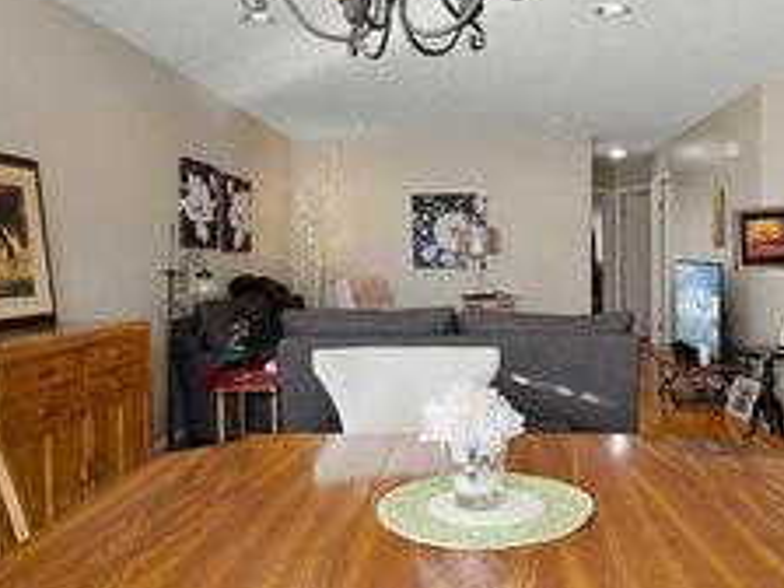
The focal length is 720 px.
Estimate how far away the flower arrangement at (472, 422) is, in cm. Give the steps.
Opposite edges: (420, 422), (524, 422)
Real size ≈ 17.4 cm
Apparent size = 524 − 420 = 104 px
Depth = focal length × real size ÷ apparent size = 720 × 17.4 ÷ 104 = 120.5 cm
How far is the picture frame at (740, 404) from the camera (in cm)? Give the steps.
Opposite edges: (748, 376), (736, 422)
Real size ≈ 32.7 cm
Apparent size = √((748 − 736)² + (422 − 376)²) = 48 px
Depth = focal length × real size ÷ apparent size = 720 × 32.7 ÷ 48 = 490.5 cm
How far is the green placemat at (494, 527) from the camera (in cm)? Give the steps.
Opposite edges: (376, 517), (595, 509)
Real size ≈ 35.5 cm
Apparent size = √((595 − 376)² + (517 − 509)²) = 219 px
Depth = focal length × real size ÷ apparent size = 720 × 35.5 ÷ 219 = 116.7 cm
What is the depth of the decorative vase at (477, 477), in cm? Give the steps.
Opposite edges: (477, 447), (477, 510)
Real size ≈ 10.6 cm
Apparent size = 510 − 447 = 63 px
Depth = focal length × real size ÷ apparent size = 720 × 10.6 ÷ 63 = 121.1 cm
